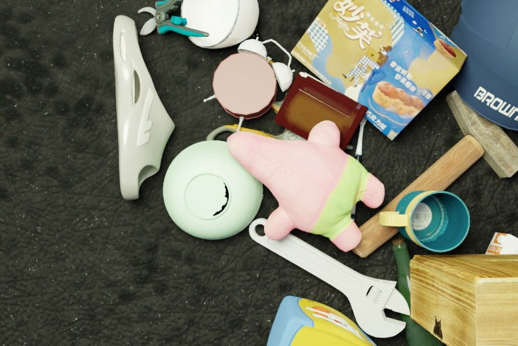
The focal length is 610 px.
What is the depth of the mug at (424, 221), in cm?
87.3
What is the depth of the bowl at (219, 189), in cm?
89.1
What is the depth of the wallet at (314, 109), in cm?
91.2
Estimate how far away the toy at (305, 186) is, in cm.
87.2
